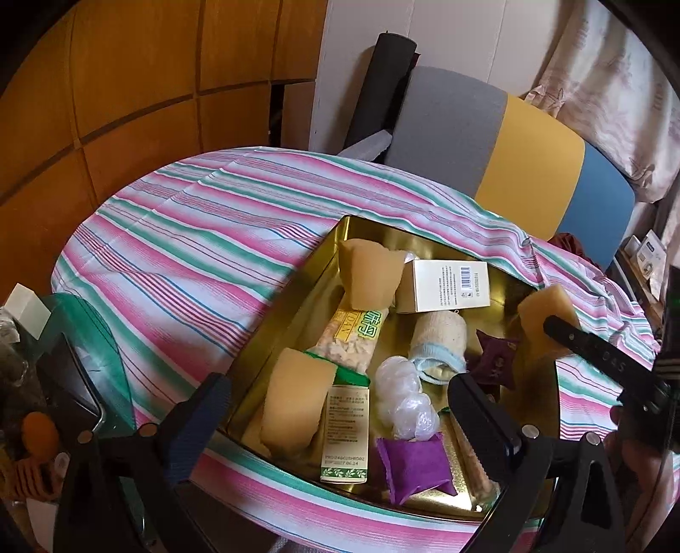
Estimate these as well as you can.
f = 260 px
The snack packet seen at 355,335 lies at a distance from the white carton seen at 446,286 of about 104 mm.
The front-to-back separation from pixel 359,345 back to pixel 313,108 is 900 mm.
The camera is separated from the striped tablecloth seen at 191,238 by 315 mm.
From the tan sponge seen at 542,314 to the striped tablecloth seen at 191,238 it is 425 mm.
